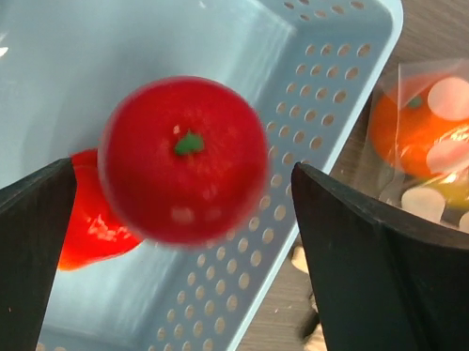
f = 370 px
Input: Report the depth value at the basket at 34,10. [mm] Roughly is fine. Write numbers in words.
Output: Two hundred fourteen millimetres.
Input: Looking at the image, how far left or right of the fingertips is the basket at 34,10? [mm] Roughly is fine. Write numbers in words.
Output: Left: eighty-eight millimetres.
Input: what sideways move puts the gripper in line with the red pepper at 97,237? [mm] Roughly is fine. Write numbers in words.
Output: Left: forty-six millimetres.
